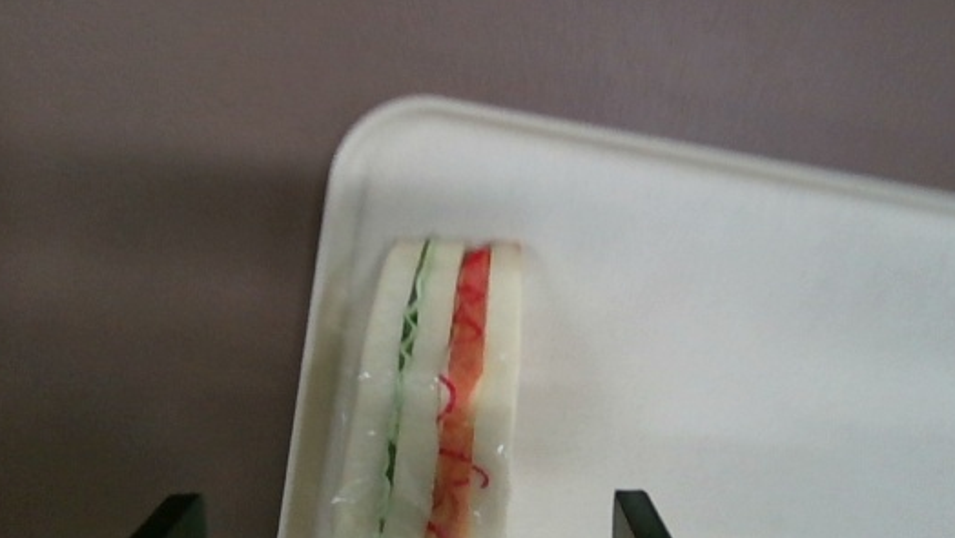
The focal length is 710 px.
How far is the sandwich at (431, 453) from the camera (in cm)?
22.1
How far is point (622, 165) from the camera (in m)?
0.268
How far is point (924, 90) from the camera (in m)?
0.272
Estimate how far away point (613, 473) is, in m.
0.282
